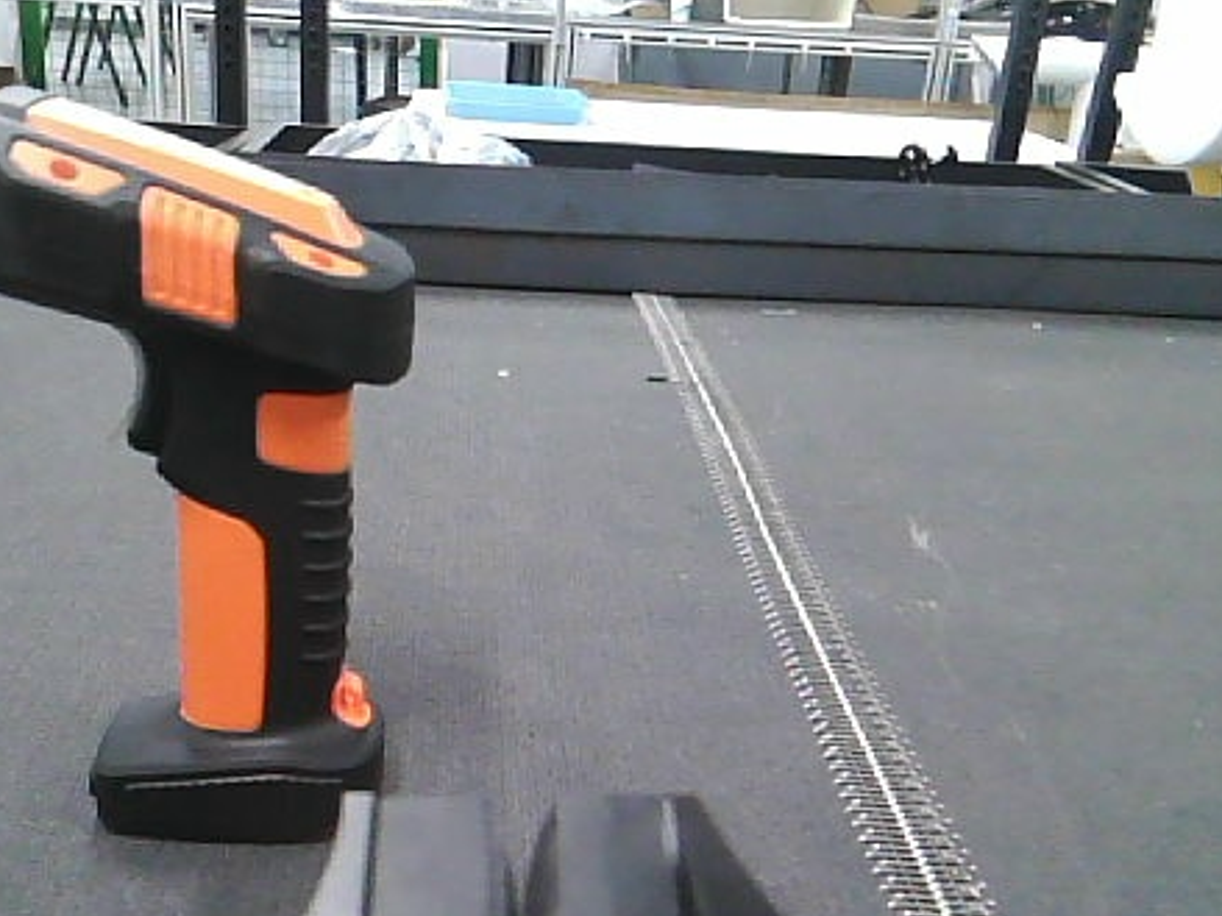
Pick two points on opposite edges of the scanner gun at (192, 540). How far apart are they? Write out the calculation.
Real size ≈ 17.4 cm
Edge pixels: (192, 143), (192, 839)
Size in the image = 839 − 143 = 696 px
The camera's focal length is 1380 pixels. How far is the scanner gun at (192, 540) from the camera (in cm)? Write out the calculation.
Distance = focal length × real size ÷ size in the image = 1380 × 17.4 ÷ 696 = 34.5 cm
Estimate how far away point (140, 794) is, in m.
0.355
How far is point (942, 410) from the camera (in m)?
0.745
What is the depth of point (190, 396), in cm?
32.4
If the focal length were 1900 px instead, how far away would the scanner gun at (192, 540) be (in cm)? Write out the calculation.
Distance = focal length × real size ÷ size in the image = 1900 × 17.4 ÷ 696 = 47.5 cm
